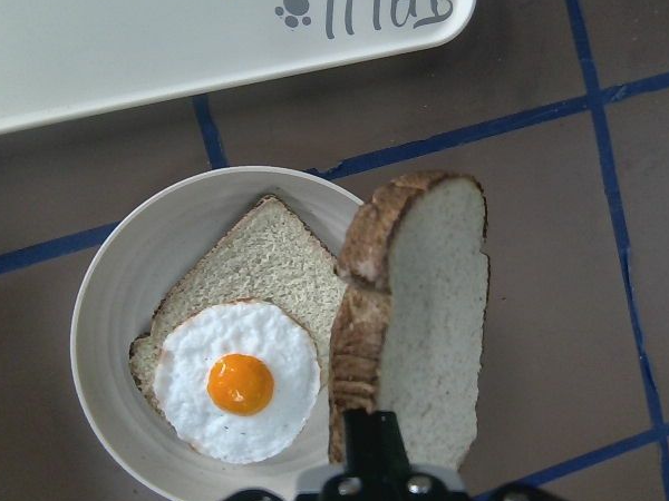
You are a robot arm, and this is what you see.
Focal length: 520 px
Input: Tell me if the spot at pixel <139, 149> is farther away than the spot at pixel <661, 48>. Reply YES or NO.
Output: NO
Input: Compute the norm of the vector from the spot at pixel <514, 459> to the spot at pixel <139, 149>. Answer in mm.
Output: The distance is about 311 mm.
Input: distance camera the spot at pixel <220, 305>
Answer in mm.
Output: Looks like 287 mm.
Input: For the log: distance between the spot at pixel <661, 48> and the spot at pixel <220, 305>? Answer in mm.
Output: About 331 mm apart.
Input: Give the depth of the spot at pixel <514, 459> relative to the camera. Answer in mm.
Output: 350 mm from the camera.
